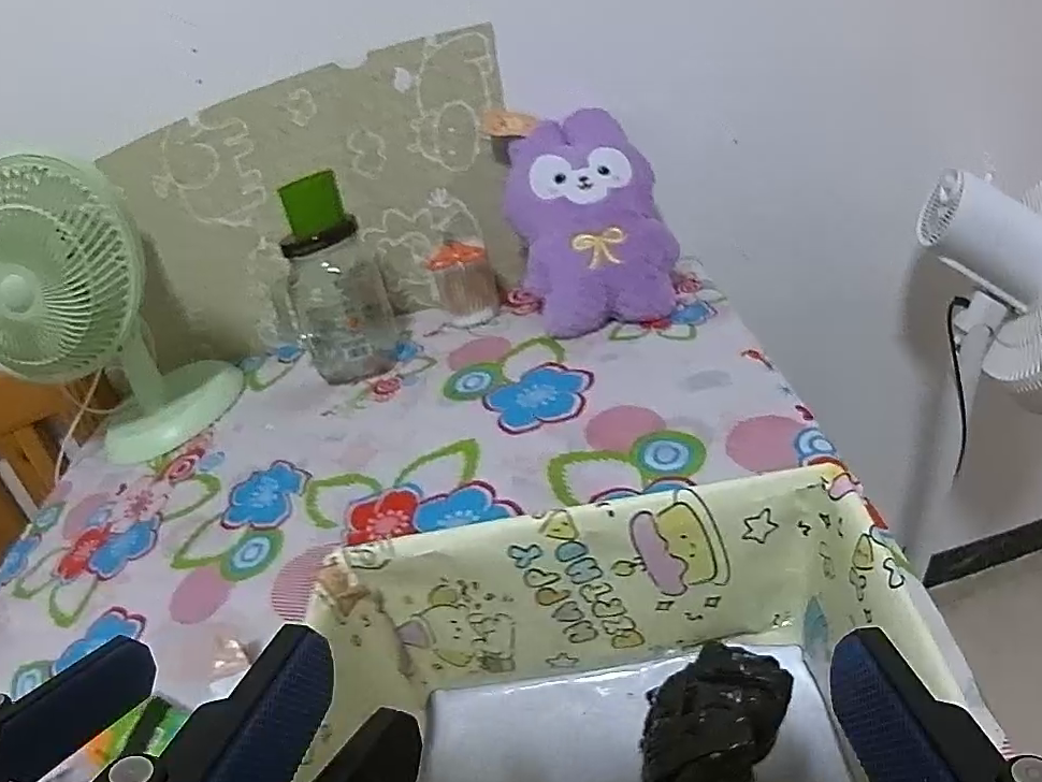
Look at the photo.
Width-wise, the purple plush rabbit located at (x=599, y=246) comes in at 0.120 metres.
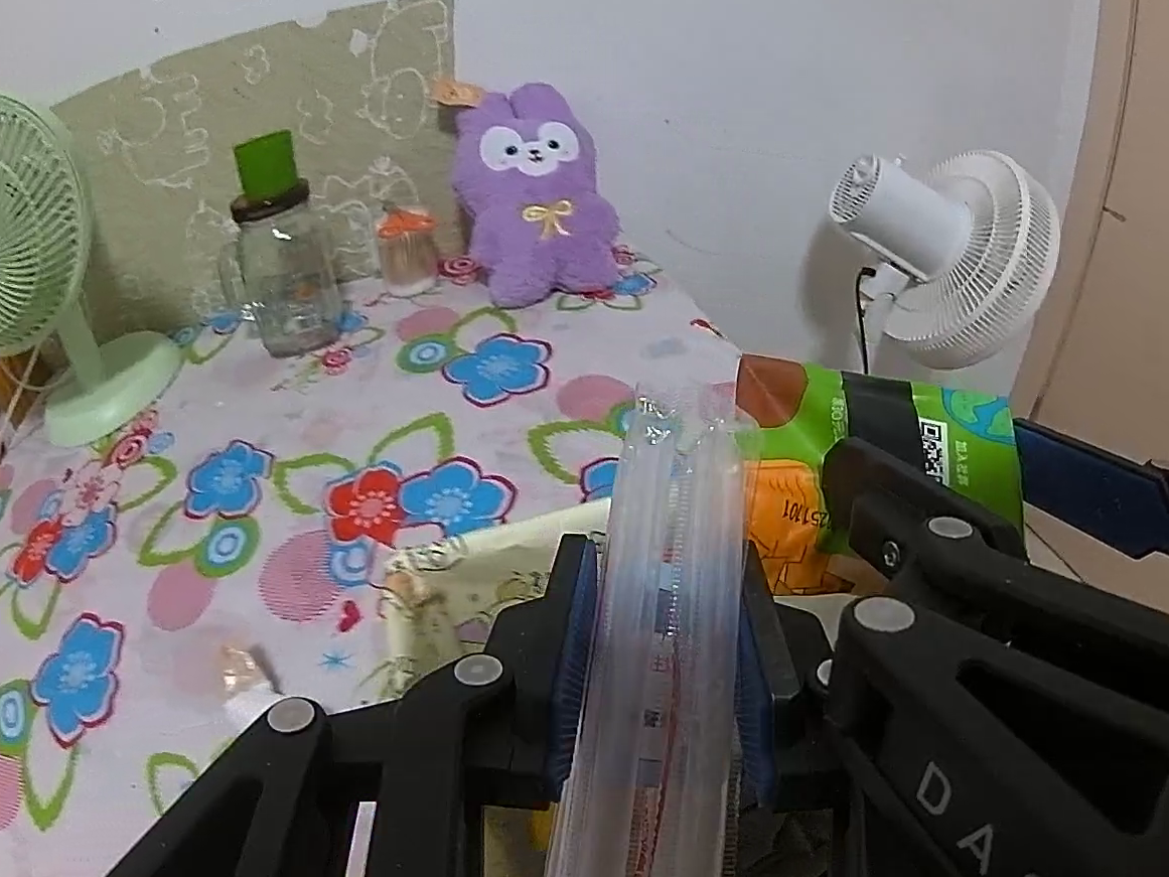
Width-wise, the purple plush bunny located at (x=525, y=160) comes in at 0.119 metres.
